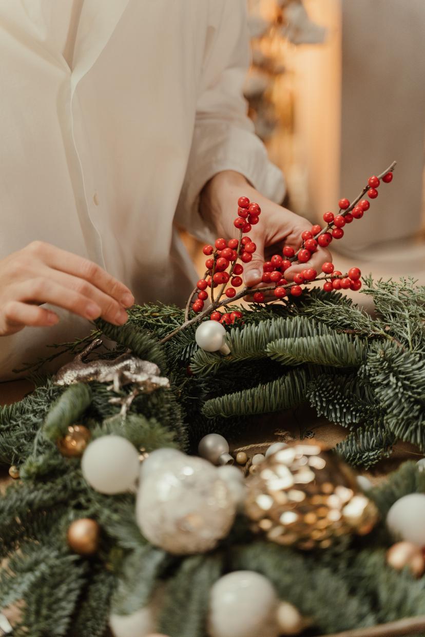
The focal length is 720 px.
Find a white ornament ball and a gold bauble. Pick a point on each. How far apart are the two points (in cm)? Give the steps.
White ornament ball: pixel (184, 505), depth ~ 43.5 cm
Gold bauble: pixel (306, 498), depth ~ 45.0 cm
Gap across the image ~ 7.6 cm
Depth gap = 45.0 - 43.5 = 1.5 cm
Distance = sqrt(gap across the image**2 + depth gap**2) = sqrt(7.6**2 + 1.5**2) = 7.7 cm
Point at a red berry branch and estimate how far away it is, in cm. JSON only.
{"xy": [277, 265], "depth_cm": 68.7}
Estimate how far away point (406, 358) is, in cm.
57.1
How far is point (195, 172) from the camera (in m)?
0.929
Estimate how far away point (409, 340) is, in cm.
60.0
